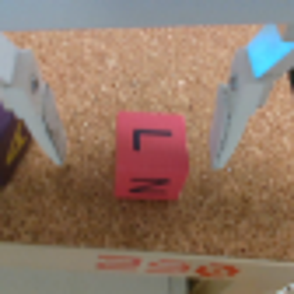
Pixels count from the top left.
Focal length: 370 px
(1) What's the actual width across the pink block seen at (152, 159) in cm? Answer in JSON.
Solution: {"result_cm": 3.4}
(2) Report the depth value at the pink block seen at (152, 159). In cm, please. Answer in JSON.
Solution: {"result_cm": 17.6}
